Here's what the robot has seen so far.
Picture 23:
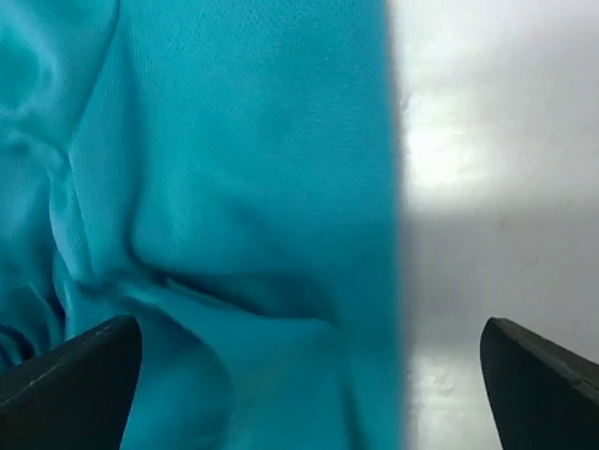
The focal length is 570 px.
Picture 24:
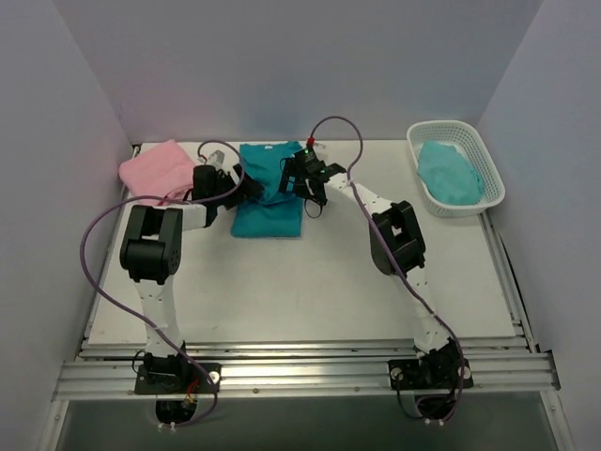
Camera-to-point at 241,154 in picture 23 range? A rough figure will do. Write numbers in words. eighteen centimetres
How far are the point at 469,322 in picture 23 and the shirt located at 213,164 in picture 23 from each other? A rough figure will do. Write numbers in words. nine centimetres
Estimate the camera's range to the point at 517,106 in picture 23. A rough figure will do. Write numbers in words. fifteen centimetres
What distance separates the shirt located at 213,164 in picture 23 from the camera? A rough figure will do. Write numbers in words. eighteen centimetres
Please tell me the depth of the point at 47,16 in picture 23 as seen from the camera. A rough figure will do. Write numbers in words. nineteen centimetres
